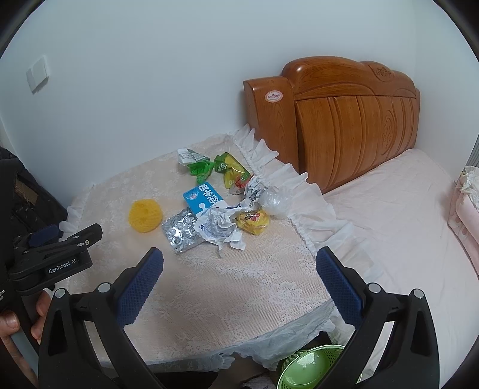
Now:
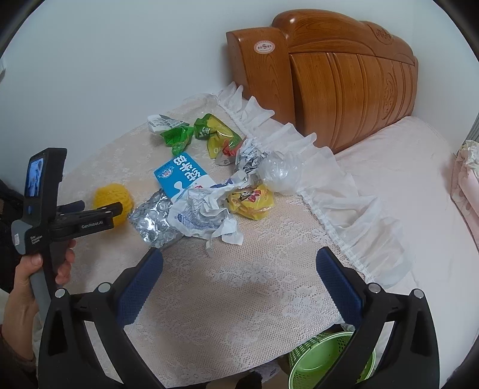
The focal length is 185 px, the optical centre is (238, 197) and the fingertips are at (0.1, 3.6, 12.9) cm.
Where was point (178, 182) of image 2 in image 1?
[202, 204]
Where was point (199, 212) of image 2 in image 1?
[217, 224]
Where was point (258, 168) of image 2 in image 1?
[259, 198]
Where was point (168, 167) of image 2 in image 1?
[194, 192]
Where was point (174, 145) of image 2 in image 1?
[199, 175]
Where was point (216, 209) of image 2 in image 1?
[228, 222]
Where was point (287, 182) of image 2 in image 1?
[279, 209]
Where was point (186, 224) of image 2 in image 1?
[206, 233]
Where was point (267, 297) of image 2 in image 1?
[259, 287]
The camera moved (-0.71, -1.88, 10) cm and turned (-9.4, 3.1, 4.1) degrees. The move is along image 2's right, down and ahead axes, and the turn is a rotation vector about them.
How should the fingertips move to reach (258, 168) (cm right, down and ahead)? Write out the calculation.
Same point in image 1: (259, 198)
Lens distortion: small
Without the rotation = (259, 198) rotated by (9.4, -3.1, -4.1) degrees = (248, 166)
Disparity in x = 248 - 258 = -10 px
Pixels from centre = 248 - 238 = 10 px
Depth = (focal length · move right - pixels from centre · move ahead) / disparity = (185 · (-0.71) - 10 · 10) / (-10) = (-131.35 - 100) / (-10) = -231.35 / (-10) = 23.1 cm
Right of the camera = (x - centre x) · depth / focal length = (258 - 238) · 23.1 / 185 = 2.5 cm
Down from the camera = (y - centre y) · depth / focal length = (168 - 197) · 23.1 / 185 = -3.6 cm
Offset = (right, down, depth) - fingertips = (2.5, -3.6, 23.1) - (0.1, 3.6, 12.9) = (2.4, -7.2, 10.2) cm
Between the fingers? no
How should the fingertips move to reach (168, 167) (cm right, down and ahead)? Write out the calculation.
Same point in image 1: (194, 192)
Lens distortion: too large to triangulate
Depth ≈ 27.2 cm
Right of the camera ≈ -11.1 cm
Down from the camera ≈ -4.6 cm
Offset = (right, down, depth) - fingertips = (-11.1, -4.6, 27.2) - (0.1, 3.6, 12.9) = (-11.2, -8.2, 14.3) cm
Between the fingers? no
